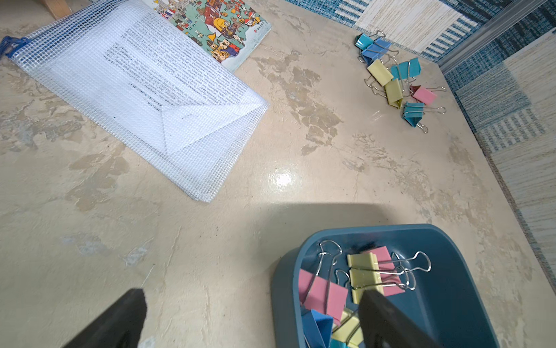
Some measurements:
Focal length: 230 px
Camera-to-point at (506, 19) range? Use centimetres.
62
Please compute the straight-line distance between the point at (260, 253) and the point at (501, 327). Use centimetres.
42
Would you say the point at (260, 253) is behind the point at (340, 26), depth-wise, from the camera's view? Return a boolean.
False
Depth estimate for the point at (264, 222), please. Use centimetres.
26
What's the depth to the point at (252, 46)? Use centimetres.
35
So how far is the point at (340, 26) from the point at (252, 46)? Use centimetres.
28
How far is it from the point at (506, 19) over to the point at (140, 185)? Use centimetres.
89
